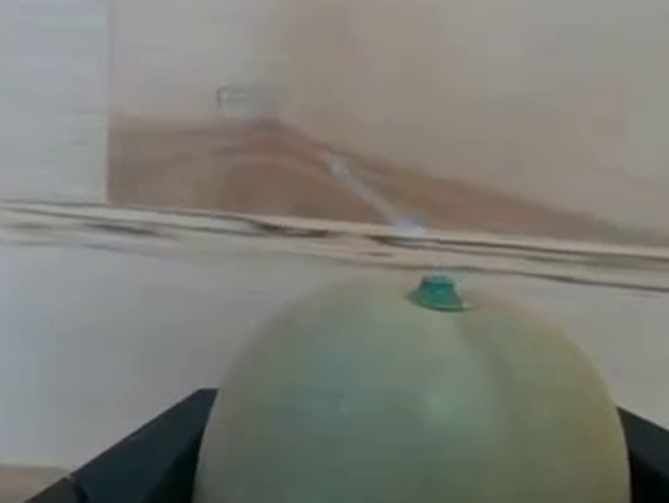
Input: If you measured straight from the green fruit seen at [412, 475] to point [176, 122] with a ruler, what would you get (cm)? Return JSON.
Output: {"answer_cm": 6.2}
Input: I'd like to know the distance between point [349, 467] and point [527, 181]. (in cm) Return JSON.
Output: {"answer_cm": 5.4}
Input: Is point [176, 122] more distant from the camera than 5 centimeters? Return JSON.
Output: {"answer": true}
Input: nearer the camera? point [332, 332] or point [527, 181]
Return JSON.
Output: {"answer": "point [332, 332]"}
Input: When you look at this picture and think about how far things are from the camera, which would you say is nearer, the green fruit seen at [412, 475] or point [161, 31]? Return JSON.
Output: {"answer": "green fruit seen at [412, 475]"}
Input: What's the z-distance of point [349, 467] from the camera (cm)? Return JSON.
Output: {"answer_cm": 7.0}
